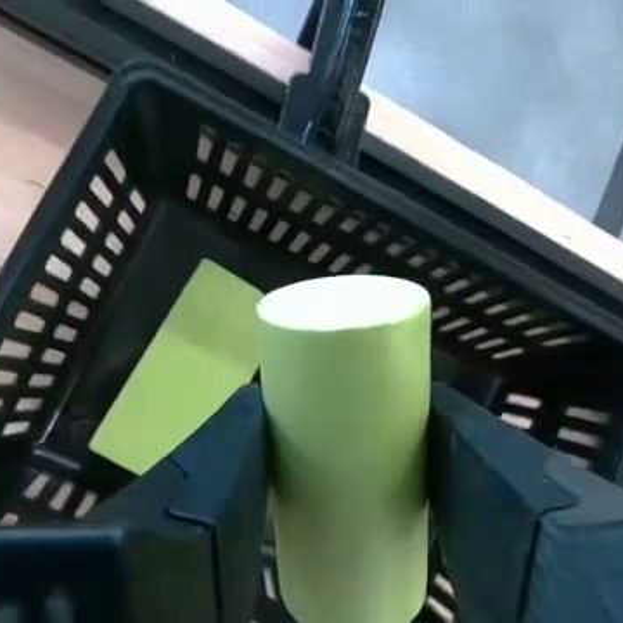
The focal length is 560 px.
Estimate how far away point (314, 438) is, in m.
0.085
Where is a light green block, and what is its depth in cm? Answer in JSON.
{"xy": [198, 362], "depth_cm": 15.7}
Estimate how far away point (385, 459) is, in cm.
8.6
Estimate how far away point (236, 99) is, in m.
0.164
